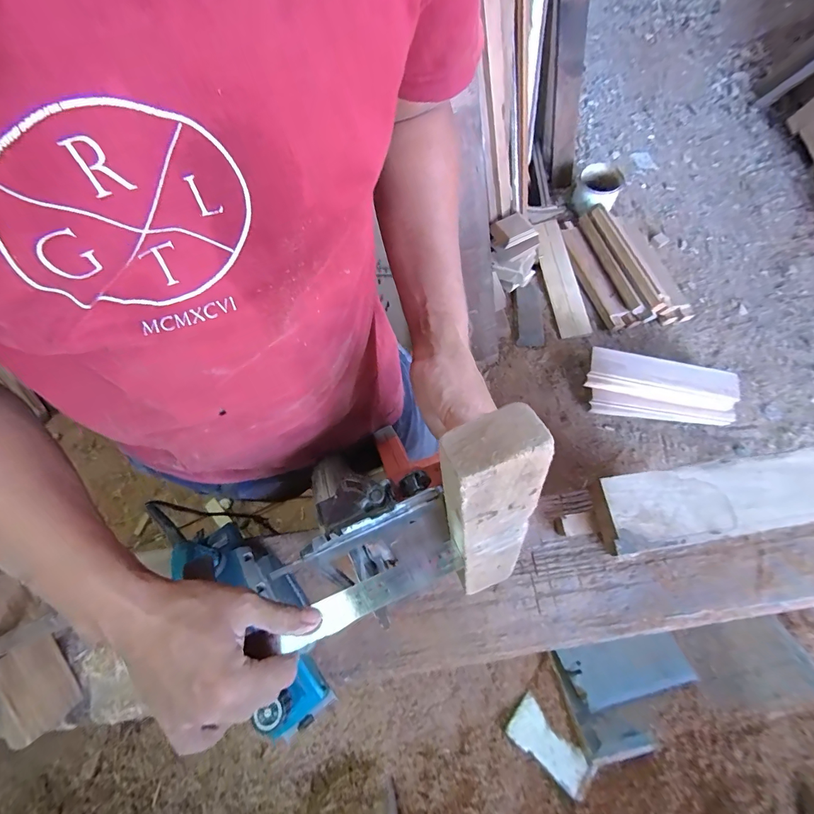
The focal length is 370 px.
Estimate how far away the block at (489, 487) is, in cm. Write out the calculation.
Opposite edges: (486, 413), (507, 579)
Actual span ≈ 14.5 cm
Span in pixels = √((507 − 486)² + (579 − 413)²) = 167 px
Distance from the camera = focal length × actual span ÷ span in pixels = 370 × 14.5 ÷ 167 = 32.1 cm
